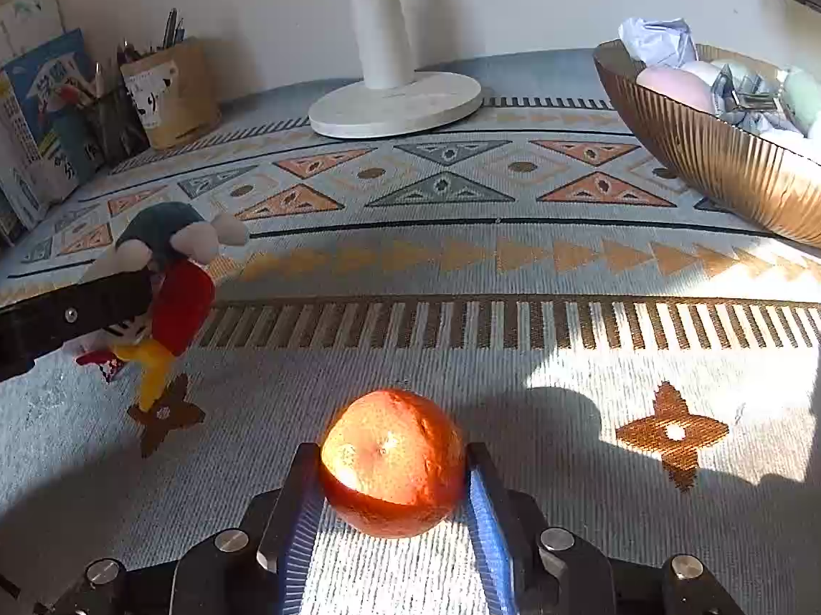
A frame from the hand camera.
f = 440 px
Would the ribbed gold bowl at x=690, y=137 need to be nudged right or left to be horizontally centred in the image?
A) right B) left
B)
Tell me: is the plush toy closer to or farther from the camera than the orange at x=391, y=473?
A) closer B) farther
B)
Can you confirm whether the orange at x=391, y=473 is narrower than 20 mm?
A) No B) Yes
A)
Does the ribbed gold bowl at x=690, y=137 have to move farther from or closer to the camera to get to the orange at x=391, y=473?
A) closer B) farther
A)
